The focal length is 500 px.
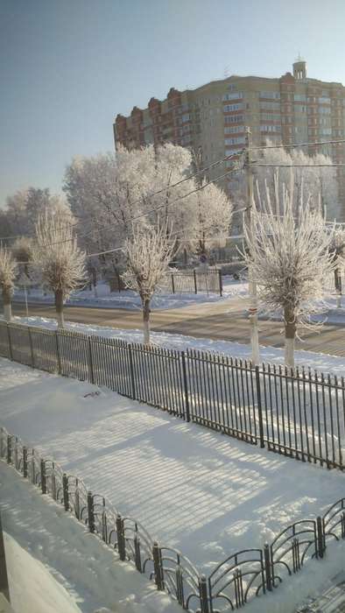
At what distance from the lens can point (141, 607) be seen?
4527 millimetres

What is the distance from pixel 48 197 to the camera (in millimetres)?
63344

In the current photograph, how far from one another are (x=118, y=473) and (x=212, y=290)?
2590 cm

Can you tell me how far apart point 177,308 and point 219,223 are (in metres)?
21.8

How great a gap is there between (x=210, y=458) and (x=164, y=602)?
326cm

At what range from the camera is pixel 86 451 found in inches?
335

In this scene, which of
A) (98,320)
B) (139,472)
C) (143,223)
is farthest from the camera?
(143,223)

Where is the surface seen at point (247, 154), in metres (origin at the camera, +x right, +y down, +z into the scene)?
(1.84, -3.73, 12.22)

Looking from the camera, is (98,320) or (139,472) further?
(98,320)

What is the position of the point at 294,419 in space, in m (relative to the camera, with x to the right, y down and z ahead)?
(1.82, 1.69, 7.40)

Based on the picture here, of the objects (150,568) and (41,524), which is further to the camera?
(41,524)

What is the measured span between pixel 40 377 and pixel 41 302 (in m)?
29.8

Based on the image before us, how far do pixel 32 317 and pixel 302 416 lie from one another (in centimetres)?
2398

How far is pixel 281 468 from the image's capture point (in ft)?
23.9

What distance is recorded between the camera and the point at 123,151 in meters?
43.3

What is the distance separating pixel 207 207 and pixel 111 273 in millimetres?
10987

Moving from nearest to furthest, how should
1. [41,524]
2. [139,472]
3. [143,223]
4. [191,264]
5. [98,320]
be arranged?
1. [41,524]
2. [139,472]
3. [98,320]
4. [143,223]
5. [191,264]

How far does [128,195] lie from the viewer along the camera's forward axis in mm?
41375

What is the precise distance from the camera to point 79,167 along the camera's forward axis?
156 feet

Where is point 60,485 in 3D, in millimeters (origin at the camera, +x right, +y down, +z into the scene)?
(-1612, 2586, 7180)

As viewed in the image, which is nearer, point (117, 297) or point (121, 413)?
point (121, 413)

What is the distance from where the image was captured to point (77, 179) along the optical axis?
4684 centimetres

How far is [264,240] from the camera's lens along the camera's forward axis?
12117 millimetres
